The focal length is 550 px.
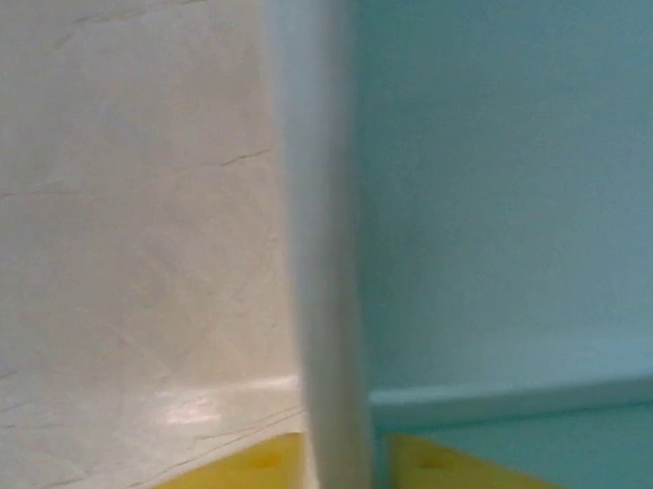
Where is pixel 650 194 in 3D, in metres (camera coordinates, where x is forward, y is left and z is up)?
(0.103, -0.063, 0.010)

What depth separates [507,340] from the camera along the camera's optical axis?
4.21 inches

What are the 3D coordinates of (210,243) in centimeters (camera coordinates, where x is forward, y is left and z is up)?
(10.2, 2.1, 0.0)

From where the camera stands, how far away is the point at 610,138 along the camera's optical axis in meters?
0.100

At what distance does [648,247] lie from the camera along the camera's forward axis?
0.105 meters

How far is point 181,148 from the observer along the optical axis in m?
0.097

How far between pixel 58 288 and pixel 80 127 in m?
0.030

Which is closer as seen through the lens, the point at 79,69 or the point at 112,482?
the point at 79,69

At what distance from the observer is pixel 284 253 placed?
0.104m

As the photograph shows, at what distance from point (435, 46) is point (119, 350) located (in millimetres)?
81

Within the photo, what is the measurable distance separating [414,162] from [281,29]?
33mm

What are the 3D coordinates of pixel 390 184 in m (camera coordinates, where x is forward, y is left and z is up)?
(0.099, -0.012, 0.011)

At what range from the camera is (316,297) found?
104 mm

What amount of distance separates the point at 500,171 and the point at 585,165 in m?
0.017

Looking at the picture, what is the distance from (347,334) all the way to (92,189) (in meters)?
0.054

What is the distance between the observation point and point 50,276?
101 millimetres

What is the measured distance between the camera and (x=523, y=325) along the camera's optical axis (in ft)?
0.350

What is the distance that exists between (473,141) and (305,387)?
58mm

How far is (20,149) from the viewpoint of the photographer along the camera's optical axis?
0.095m

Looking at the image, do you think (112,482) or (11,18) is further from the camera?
(112,482)
